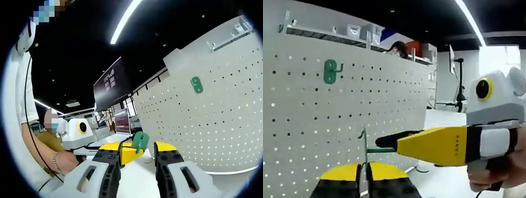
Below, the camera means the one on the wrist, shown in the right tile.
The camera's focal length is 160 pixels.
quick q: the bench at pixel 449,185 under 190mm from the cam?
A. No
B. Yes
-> A
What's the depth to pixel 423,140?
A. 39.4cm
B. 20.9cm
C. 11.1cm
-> C
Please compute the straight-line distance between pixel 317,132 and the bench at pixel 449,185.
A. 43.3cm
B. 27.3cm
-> A
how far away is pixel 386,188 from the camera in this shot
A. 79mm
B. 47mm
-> A
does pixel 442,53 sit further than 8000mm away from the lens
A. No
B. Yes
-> A
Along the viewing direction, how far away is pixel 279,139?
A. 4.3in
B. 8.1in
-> B
